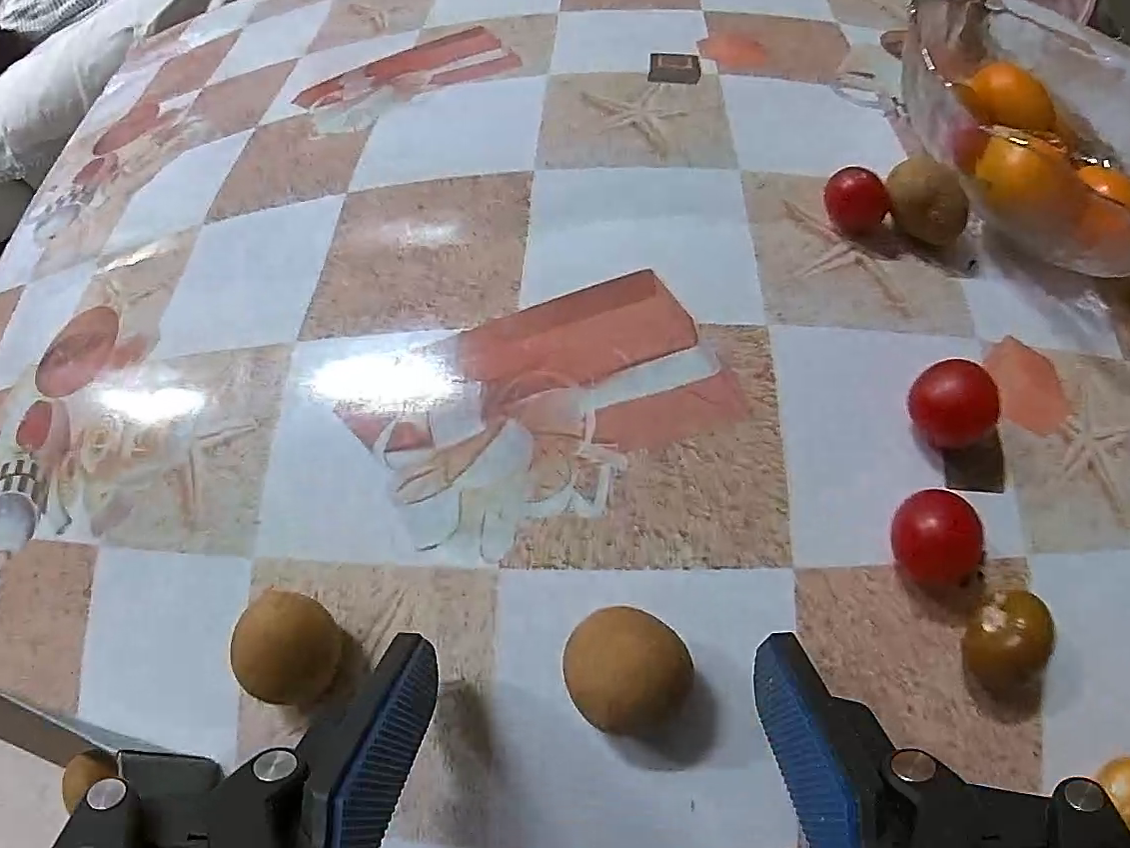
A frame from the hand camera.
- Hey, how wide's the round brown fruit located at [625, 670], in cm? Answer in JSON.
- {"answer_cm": 2.6}
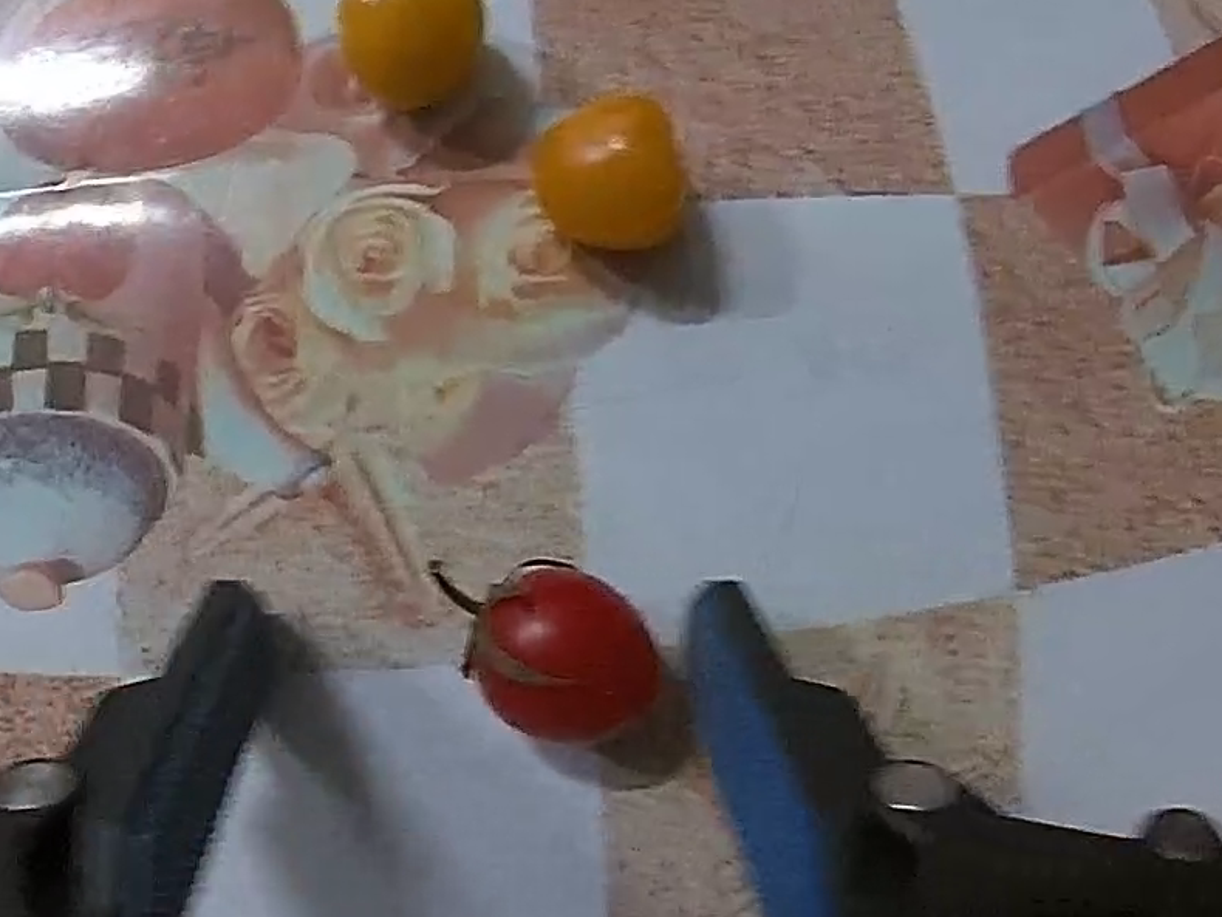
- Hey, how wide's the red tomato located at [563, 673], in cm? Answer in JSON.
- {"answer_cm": 2.3}
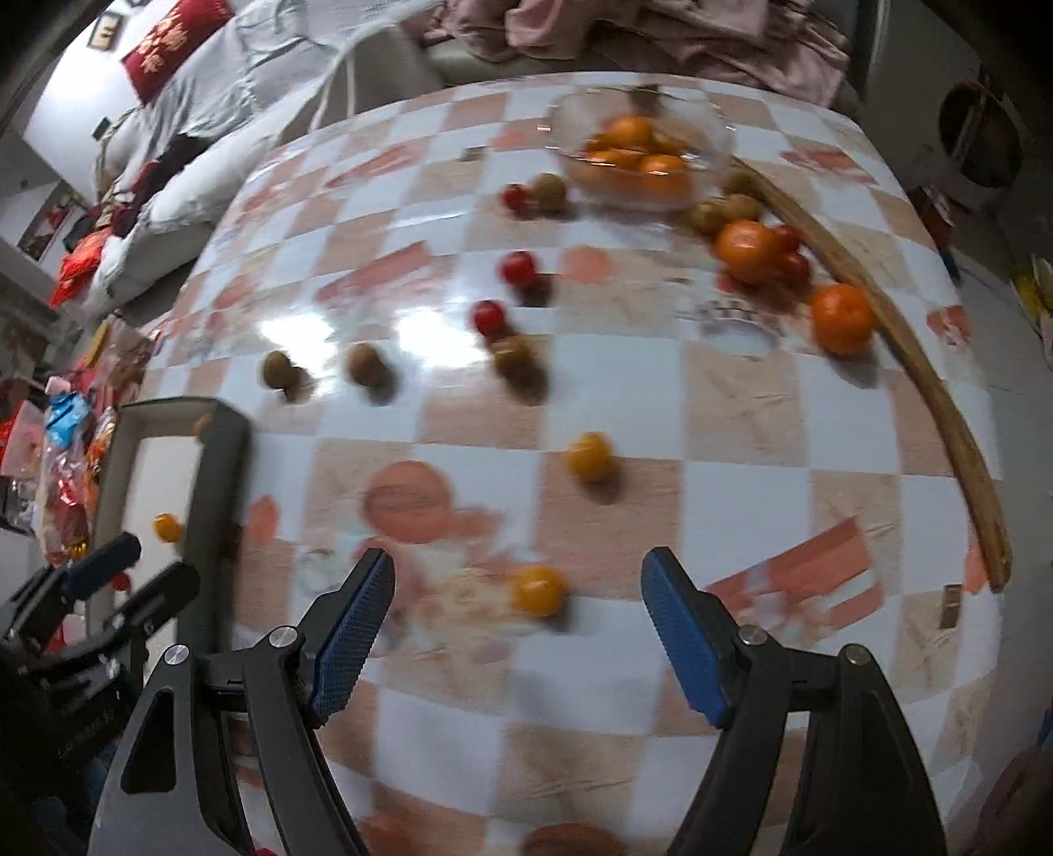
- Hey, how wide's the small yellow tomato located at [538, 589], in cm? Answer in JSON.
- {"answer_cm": 2.2}
